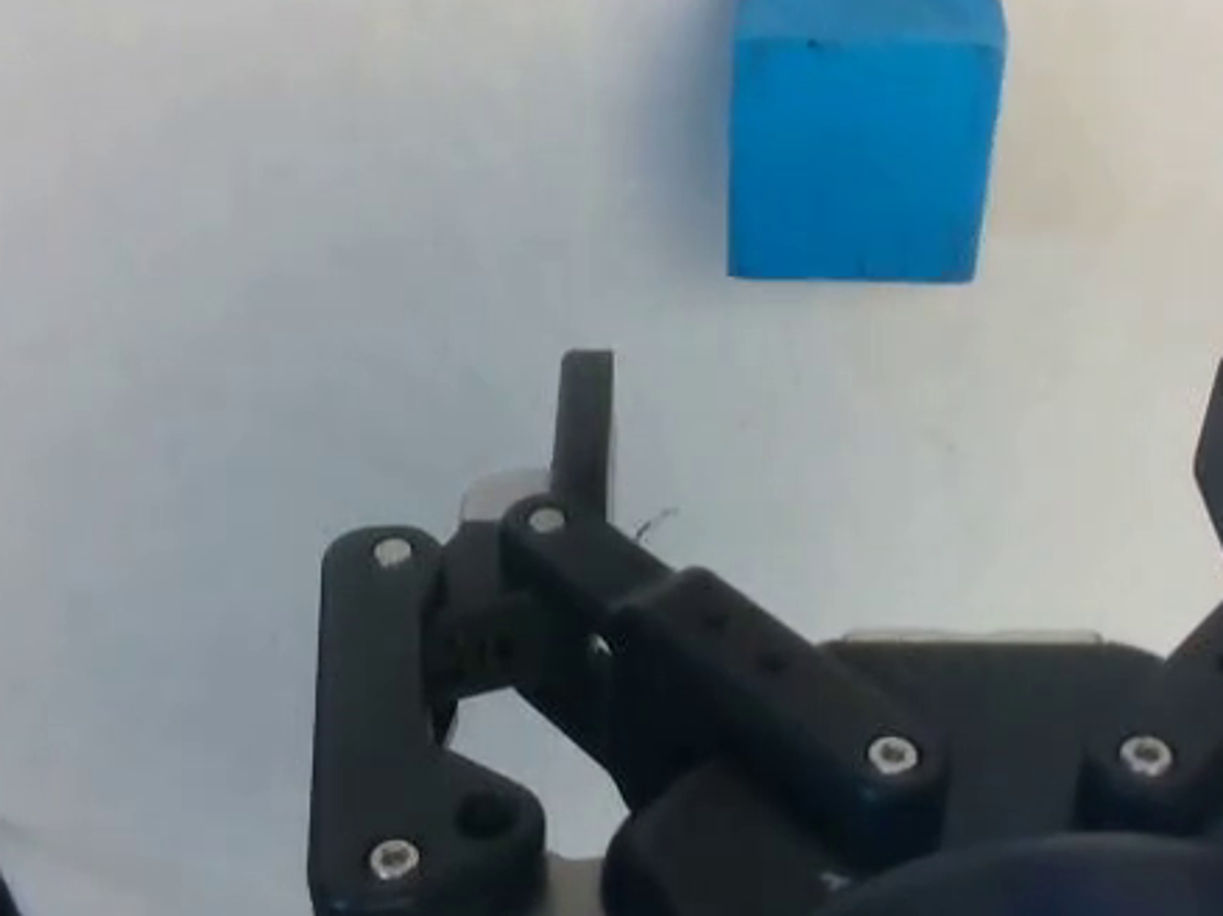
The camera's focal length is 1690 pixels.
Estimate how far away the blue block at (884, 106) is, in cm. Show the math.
Actual size ≈ 4.7 cm
Edge pixels: (732, 102), (994, 109)
Size in pixels = √((994 - 732)² + (109 - 102)²) = 262 px
Distance from the camera = focal length × actual size / size in pixels = 1690 × 4.7 / 262 = 30.3 cm
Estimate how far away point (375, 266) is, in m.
0.399
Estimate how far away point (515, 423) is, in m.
0.427
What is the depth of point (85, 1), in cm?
36.0
